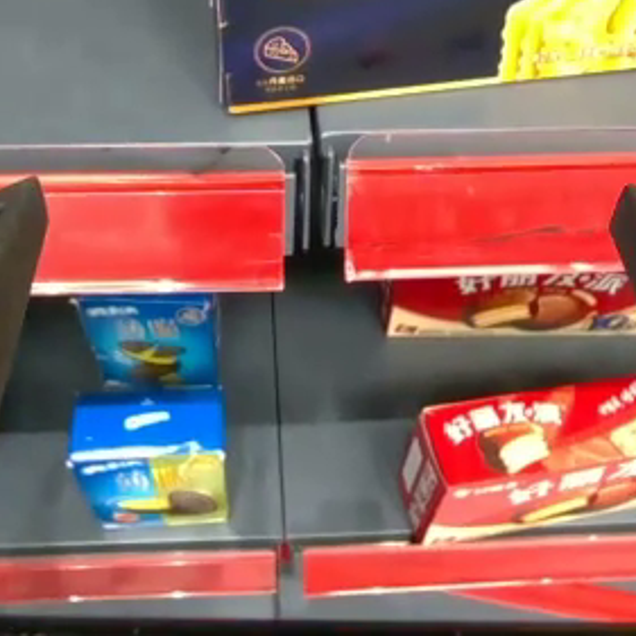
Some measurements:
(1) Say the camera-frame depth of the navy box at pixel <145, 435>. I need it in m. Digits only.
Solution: 0.461
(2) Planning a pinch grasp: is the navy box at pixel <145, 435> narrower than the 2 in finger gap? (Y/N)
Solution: N
